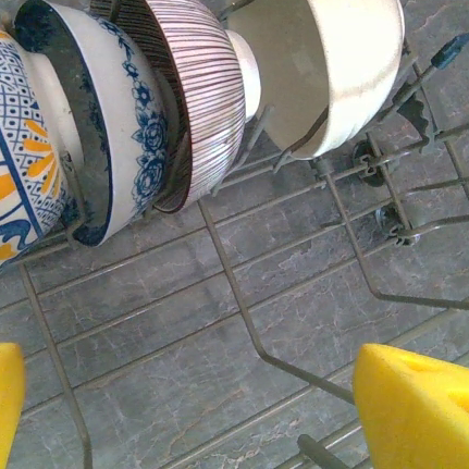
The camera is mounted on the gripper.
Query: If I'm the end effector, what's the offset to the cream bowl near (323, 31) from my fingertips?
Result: The fingertips will meet the cream bowl near (323, 31) after a gripper-frame move of 5.3 cm right, 6.1 cm up and 11.2 cm forward.
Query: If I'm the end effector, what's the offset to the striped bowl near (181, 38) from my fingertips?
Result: The fingertips will meet the striped bowl near (181, 38) after a gripper-frame move of 0.3 cm left, 5.9 cm up and 10.0 cm forward.
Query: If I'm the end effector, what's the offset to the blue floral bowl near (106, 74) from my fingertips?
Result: The fingertips will meet the blue floral bowl near (106, 74) after a gripper-frame move of 3.1 cm left, 4.7 cm up and 9.3 cm forward.
